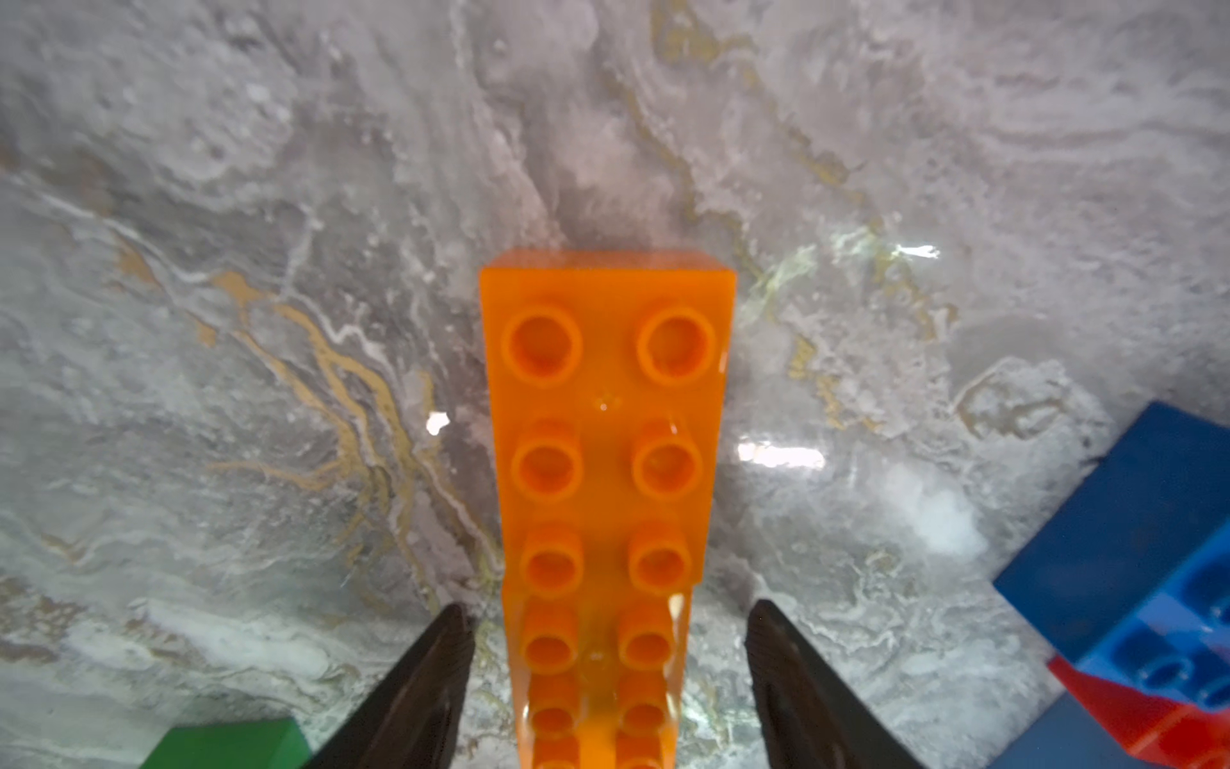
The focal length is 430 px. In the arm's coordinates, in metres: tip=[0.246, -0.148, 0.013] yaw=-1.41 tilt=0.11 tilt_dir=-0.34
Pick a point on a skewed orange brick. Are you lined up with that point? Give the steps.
Skewed orange brick: at (604, 329)
Where the gripper would land: (611, 622)
Gap right in the picture ~ -0.002 m
Gap up in the picture ~ 0.067 m
Picture right, in the arm's axes = (cos(yaw), sin(yaw)) = (cos(-1.41), sin(-1.41)) = (0.160, -0.987)
Picture up, in the arm's axes = (-sin(yaw), cos(yaw)) = (0.987, 0.160)
Move = gap right * picture right + gap up * picture up = -0.002 * (0.160, -0.987) + 0.067 * (0.987, 0.160) = (0.066, 0.013) m
Target = tip + move = (0.246, -0.148) + (0.066, 0.013) = (0.312, -0.135) m
Length of the move = sqrt(0.066**2 + 0.013**2) = 0.067 m
Lined up (within 0.02 m)? 0.067 >= 0.02, so no
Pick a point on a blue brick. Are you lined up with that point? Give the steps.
Blue brick: at (1116, 580)
Where the gripper would land: (611, 622)
Gap right in the picture ~ 0.094 m
Gap up in the picture ~ 0.019 m
Picture right, in the arm's axes = (cos(yaw), sin(yaw)) = (cos(-1.41), sin(-1.41)) = (0.160, -0.987)
Picture up, in the arm's axes = (-sin(yaw), cos(yaw)) = (0.987, 0.160)
Move = gap right * picture right + gap up * picture up = 0.094 * (0.160, -0.987) + 0.019 * (0.987, 0.160) = (0.034, -0.090) m
Target = tip + move = (0.246, -0.148) + (0.034, -0.090) = (0.280, -0.238) m
Length of the move = sqrt(0.034**2 + (-0.090)**2) = 0.096 m
Lined up (within 0.02 m)? 0.096 >= 0.02, so no
